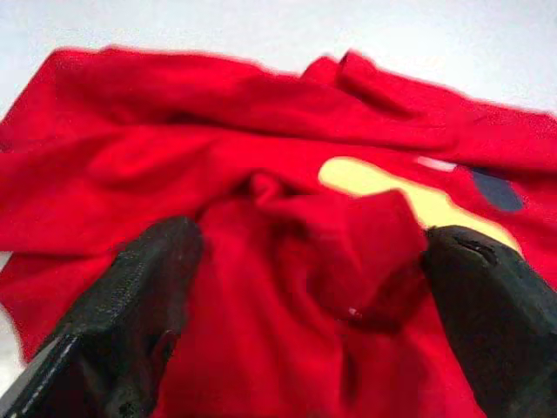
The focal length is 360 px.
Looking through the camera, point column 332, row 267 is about 91 millimeters away.
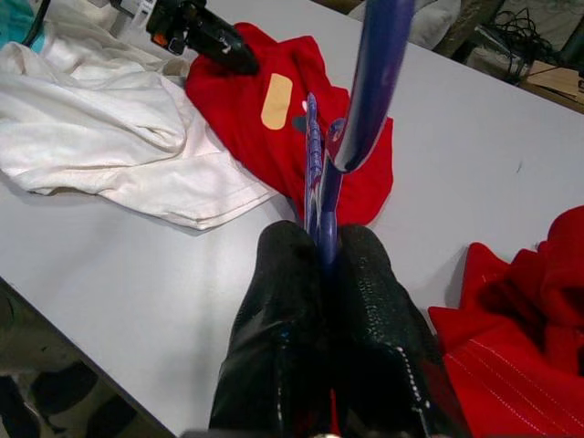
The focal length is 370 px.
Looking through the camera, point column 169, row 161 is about 303 millimeters away.
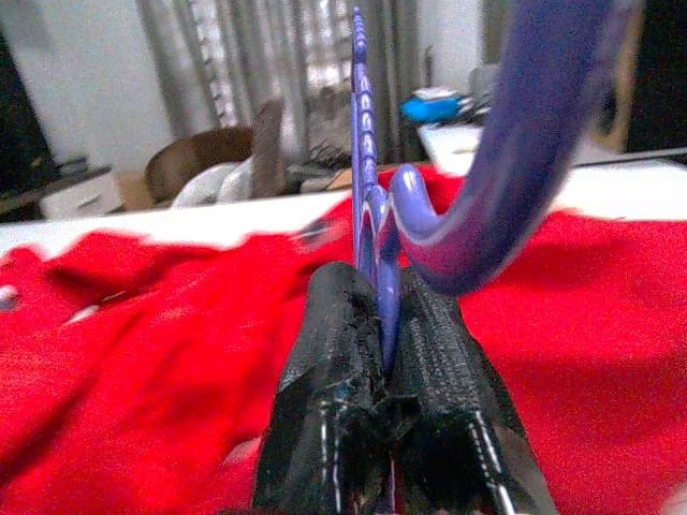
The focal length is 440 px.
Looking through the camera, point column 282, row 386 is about 63 millimeters away.
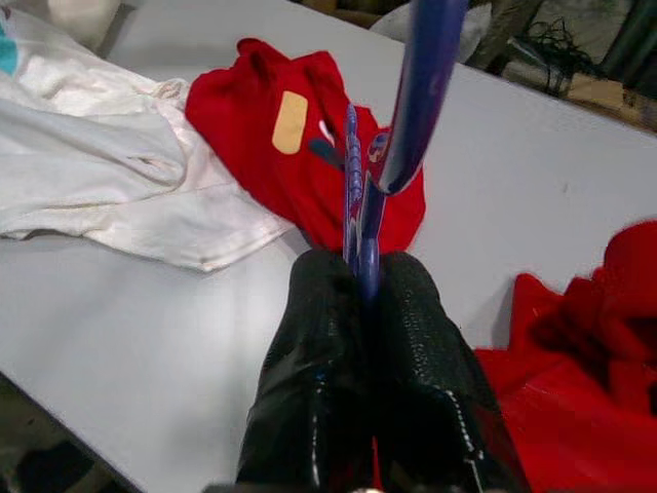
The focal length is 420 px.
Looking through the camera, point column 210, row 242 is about 277 millimeters away.
